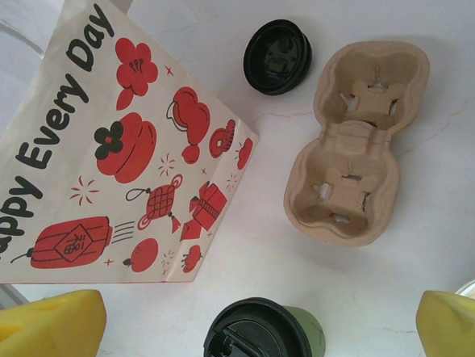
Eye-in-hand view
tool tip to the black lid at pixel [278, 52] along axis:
388 mm.
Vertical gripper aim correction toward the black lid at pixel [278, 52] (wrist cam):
Up.
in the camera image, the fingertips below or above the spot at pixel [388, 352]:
Above.
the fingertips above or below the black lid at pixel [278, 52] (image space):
Below.
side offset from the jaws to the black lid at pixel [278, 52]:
24 mm right.
